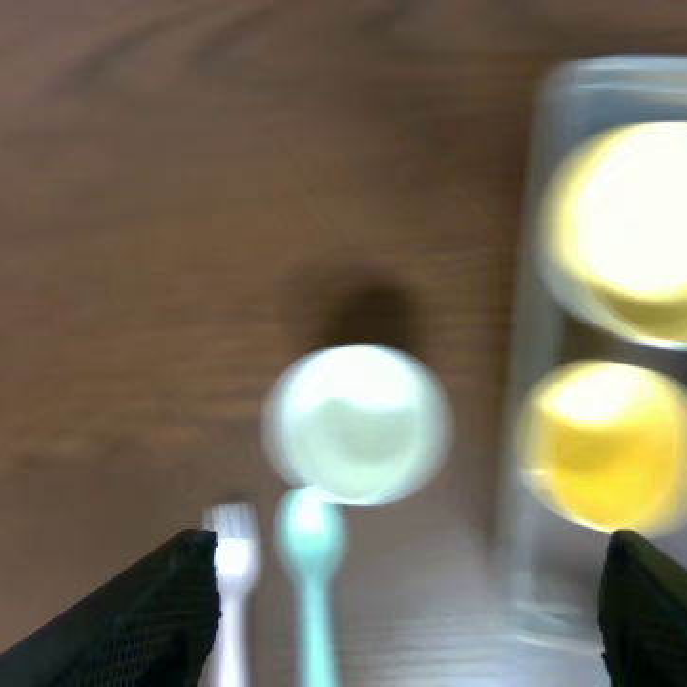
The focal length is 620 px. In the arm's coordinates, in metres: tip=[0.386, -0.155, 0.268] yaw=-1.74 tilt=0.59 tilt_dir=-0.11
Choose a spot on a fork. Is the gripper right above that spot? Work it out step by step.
Fork: pixel (231, 518)
Going straight down, the gripper lands at: (413, 468)
Gap right in the picture ≈ -0.111 m
Gap up in the picture ≈ -0.035 m
Picture right, in the arm's axes = (cos(yaw), sin(yaw)) = (cos(-1.74), sin(-1.74)) = (-0.168, -0.986)
Picture up, in the arm's axes = (-sin(yaw), cos(yaw)) = (0.986, -0.168)
Move = gap right × picture right + gap up × picture up = -0.111 × (-0.168, -0.986) + (-0.035) × (0.986, -0.168) = (-0.016, 0.115) m
Goal = tip + move = (0.386, -0.155) + (-0.016, 0.115) = (0.370, -0.040) m
Length of the move = √((-0.016)² + 0.115²) = 0.116 m
Lined up (within 0.02 m)? 0.116 ≥ 0.02, so no
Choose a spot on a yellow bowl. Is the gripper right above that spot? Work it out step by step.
Yellow bowl: pixel (613, 426)
Going straight down, the gripper lands at: (413, 468)
Gap right in the picture ≈ 0.107 m
Gap up in the picture ≈ 0.022 m
Picture right, in the arm's axes = (cos(yaw), sin(yaw)) = (cos(-1.74), sin(-1.74)) = (-0.168, -0.986)
Picture up, in the arm's axes = (-sin(yaw), cos(yaw)) = (0.986, -0.168)
Move = gap right × picture right + gap up × picture up = 0.107 × (-0.168, -0.986) + 0.022 × (0.986, -0.168) = (0.004, -0.109) m
Goal = tip + move = (0.386, -0.155) + (0.004, -0.109) = (0.390, -0.264) m
Length of the move = √(0.004² + (-0.109)²) = 0.109 m
Lined up (within 0.02 m)? 0.109 ≥ 0.02, so no
